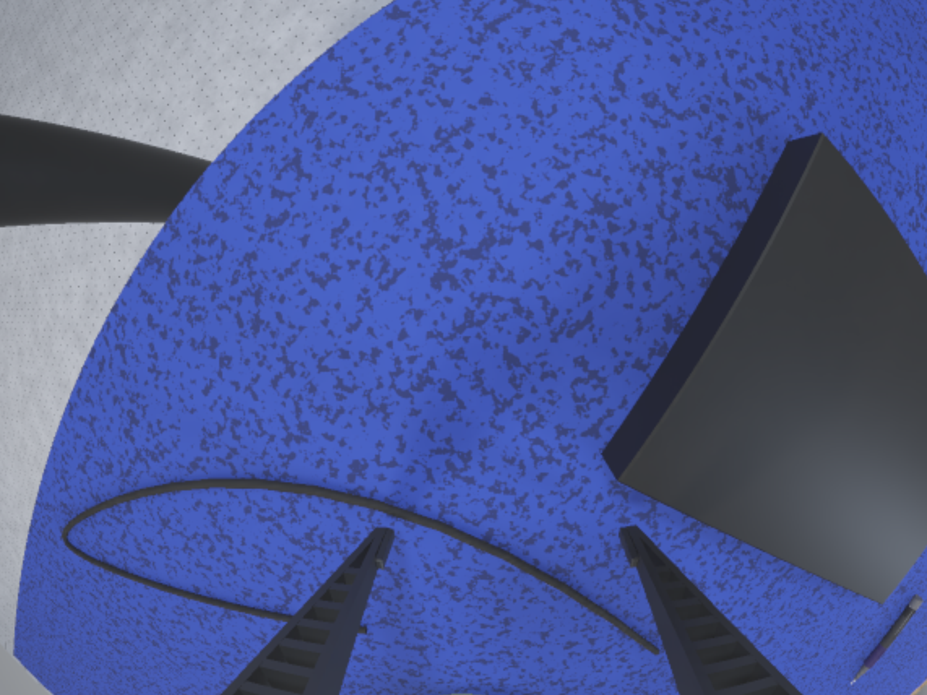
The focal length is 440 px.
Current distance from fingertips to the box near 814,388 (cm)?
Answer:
approximately 11.5 centimeters
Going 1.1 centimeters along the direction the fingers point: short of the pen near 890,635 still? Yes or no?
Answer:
yes
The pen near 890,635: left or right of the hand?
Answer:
right
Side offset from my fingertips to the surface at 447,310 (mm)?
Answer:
left 17 millimeters
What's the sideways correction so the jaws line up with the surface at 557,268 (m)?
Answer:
right 0.016 meters
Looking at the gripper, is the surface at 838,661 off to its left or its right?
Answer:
right
